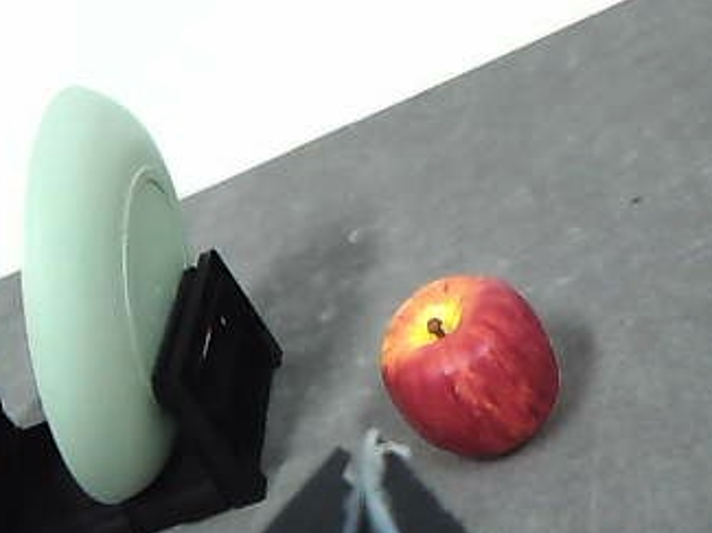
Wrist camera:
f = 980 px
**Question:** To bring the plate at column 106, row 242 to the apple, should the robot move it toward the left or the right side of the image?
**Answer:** Right.

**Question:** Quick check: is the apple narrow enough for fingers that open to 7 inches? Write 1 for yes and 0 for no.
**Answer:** 1

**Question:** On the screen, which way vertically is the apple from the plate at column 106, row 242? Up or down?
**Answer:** Down.

